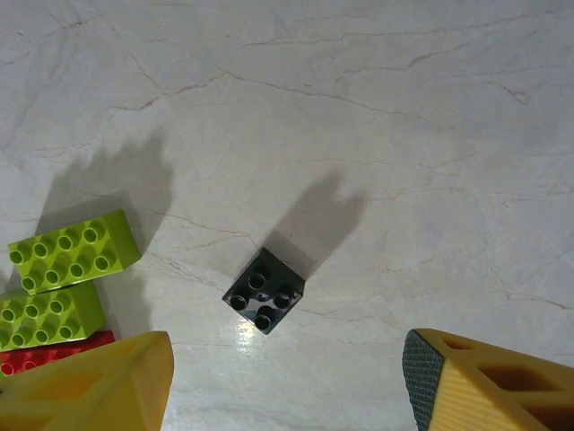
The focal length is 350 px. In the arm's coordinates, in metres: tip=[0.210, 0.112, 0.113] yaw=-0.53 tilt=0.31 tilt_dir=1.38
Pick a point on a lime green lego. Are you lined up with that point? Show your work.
Lime green lego: pixel (92, 249)
Going straight down, the gripper lands at: (307, 248)
Offset right in the image ≈ -0.115 m
Offset up in the image ≈ 0.003 m
Image right, in the arm's axes = (cos(yaw), sin(yaw)) = (cos(-0.53), sin(-0.53)) = (0.863, -0.506)
Image up, in the arm's axes = (-sin(yaw), cos(yaw)) = (0.506, 0.863)
Move = offset right * image right + offset up * image up = -0.115 * (0.863, -0.506) + 0.003 * (0.506, 0.863) = (-0.098, 0.061) m
Target = tip + move = (0.210, 0.112) + (-0.098, 0.061) = (0.112, 0.173) m
Distance to move = sqrt((-0.098)^2 + 0.061^2) = 0.115 m
Lined up (within 0.02 m)? 0.115 >= 0.02, so no
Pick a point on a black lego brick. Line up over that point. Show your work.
Black lego brick: pixel (267, 289)
Going straight down, the gripper lands at: (307, 248)
Offset right in the image ≈ -0.020 m
Offset up in the image ≈ -0.017 m
Image right, in the arm's axes = (cos(yaw), sin(yaw)) = (cos(-0.53), sin(-0.53)) = (0.863, -0.506)
Image up, in the arm's axes = (-sin(yaw), cos(yaw)) = (0.506, 0.863)
Move = offset right * image right + offset up * image up = -0.020 * (0.863, -0.506) + (-0.017) * (0.506, 0.863) = (-0.026, -0.005) m
Target = tip + move = (0.210, 0.112) + (-0.026, -0.005) = (0.184, 0.107) m
Distance to move = sqrt((-0.026)^2 + (-0.005)^2) = 0.026 m
Lined up before the move (within 0.02 m)? 0.026 >= 0.02, so no
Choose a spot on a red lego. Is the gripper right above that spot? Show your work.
Red lego: pixel (22, 359)
Going straight down, the gripper lands at: (307, 248)
Offset right in the image ≈ -0.173 m
Offset up in the image ≈ -0.067 m
Image right, in the arm's axes = (cos(yaw), sin(yaw)) = (cos(-0.53), sin(-0.53)) = (0.863, -0.506)
Image up, in the arm's axes = (-sin(yaw), cos(yaw)) = (0.506, 0.863)
Move = offset right * image right + offset up * image up = -0.173 * (0.863, -0.506) + (-0.067) * (0.506, 0.863) = (-0.183, 0.030) m
Target = tip + move = (0.210, 0.112) + (-0.183, 0.030) = (0.027, 0.142) m
Distance to move = sqrt((-0.183)^2 + 0.030^2) = 0.185 m
Lined up (within 0.02 m)? 0.185 >= 0.02, so no
